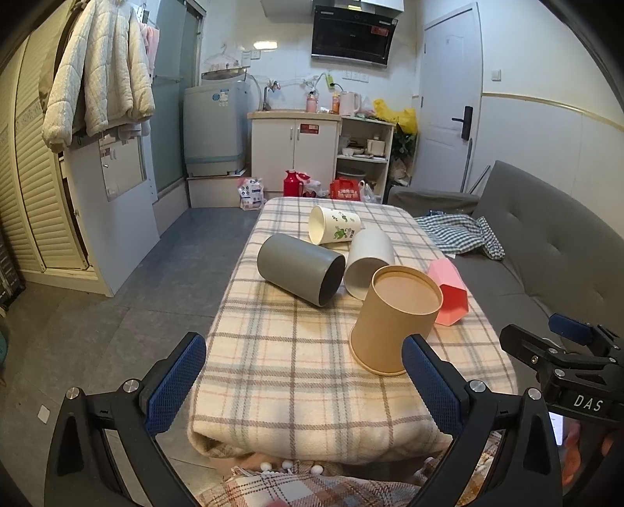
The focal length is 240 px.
In the picture, would the washing machine at <215, 106> be moved right or left to get to the tan cardboard cup at <401, 305>?
=> right
in this photo, which way does the washing machine at <215, 106> have to slide to end up at the white cup at <328, 226>: right or left?
=> right
The dark grey cup at <306, 270> is where the tan cardboard cup at <401, 305> has to end up. Which way does it move, left or right?
=> left
Is the measured width of the dark grey cup at <306, 270> below 4 cm? True or false?
=> false
To get to the white cup at <328, 226>, which way along the depth axis does the washing machine at <215, 106> move, closer to the camera or farther from it?
=> closer
To land on the washing machine at <215, 106>, should the dark grey cup at <306, 270> move up or down on screen?
=> up
To get to the white cup at <328, 226>, does the tan cardboard cup at <401, 305> need to travel up or down in the frame?
=> up
